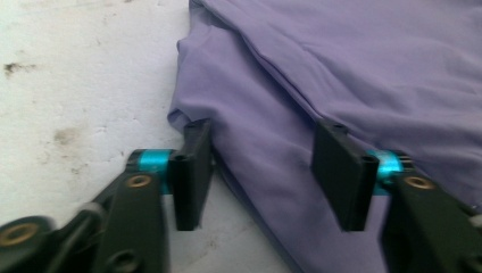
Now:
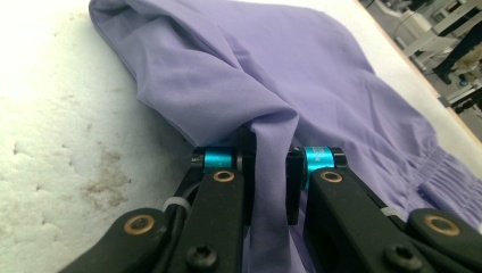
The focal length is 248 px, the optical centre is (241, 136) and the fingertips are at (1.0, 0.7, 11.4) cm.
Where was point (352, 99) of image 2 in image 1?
[466, 42]
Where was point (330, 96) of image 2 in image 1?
[434, 44]
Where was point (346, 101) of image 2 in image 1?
[456, 46]
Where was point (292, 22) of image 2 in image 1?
out of view
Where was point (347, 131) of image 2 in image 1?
[461, 76]
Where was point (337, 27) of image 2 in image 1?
out of view
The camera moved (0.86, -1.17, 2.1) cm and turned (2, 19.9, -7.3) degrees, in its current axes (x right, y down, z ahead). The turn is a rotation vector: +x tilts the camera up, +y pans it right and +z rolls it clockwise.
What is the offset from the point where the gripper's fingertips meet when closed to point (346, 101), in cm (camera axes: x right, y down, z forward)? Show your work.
Same point in image 1: (456, 46)
Lens distortion: small
Corrected for the turn = (456, 46) rotated by (-2, -19.9, 7.3) degrees = (342, 90)
Disparity in y = 90 - 101 = -11 px
Pixels from centre = 90 - 136 = -46 px
Depth = (focal length × move down - pixels from centre × move ahead) / disparity = (248 × (-1.17) - (-46) × 2.1) / (-11) = (-290.16 - (-96.6)) / (-11) = -193.56 / (-11) = 17.6 cm
Right of the camera = (x - centre x) × depth / focal length = (346 - 241) × 17.6 / 248 = 7.5 cm
Down from the camera = (y - centre y) × depth / focal length = (101 - 136) × 17.6 / 248 = -2.5 cm
Offset = (right, down, depth) - fingertips = (7.5, -2.5, 17.6) - (1.0, 0.7, 11.4) = (6.5, -3.2, 6.2) cm
Between the fingers? no
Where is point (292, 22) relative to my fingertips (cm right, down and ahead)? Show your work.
Same point in image 1: out of view, so can't triangulate
Estimated depth ≈ 19.4 cm
Right of the camera = (x - centre x) × depth / focal length = (292 - 241) × 19.4 / 248 = 4.0 cm
Down from the camera = (y - centre y) × depth / focal length = (22 - 136) × 19.4 / 248 = -8.9 cm
Offset = (right, down, depth) - fingertips = (4.0, -8.9, 19.4) - (1.0, 0.7, 11.4) = (3.0, -9.6, 8.0) cm
Between the fingers? no
